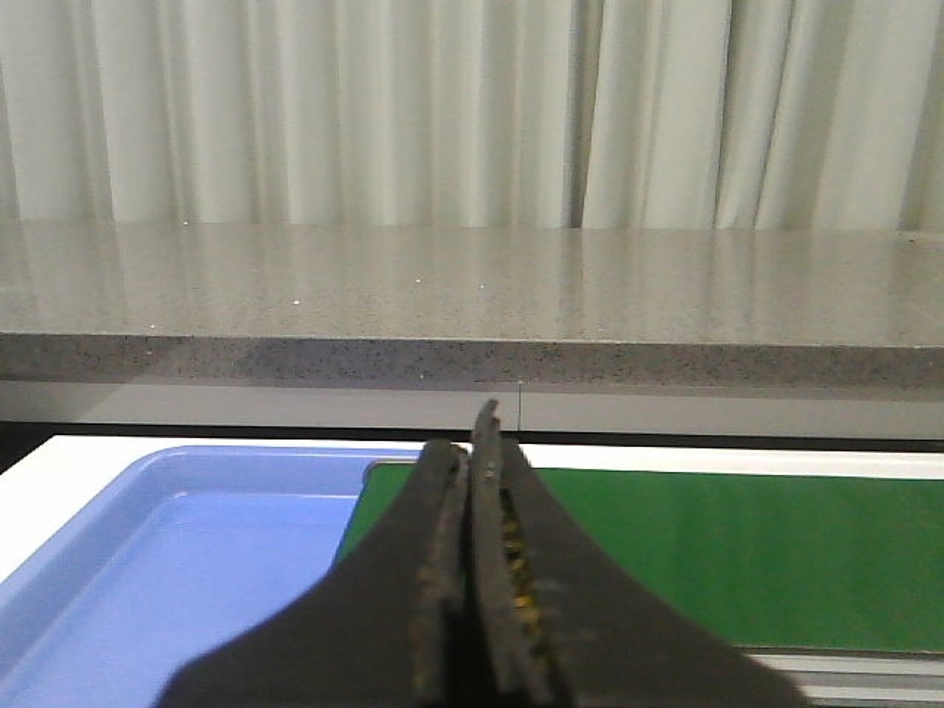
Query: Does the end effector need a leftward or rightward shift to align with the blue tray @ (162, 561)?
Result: left
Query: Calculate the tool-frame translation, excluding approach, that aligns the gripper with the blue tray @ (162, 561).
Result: 7.2 inches left, then 8.6 inches down
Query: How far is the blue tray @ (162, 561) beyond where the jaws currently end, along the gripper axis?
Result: approximately 10.6 inches
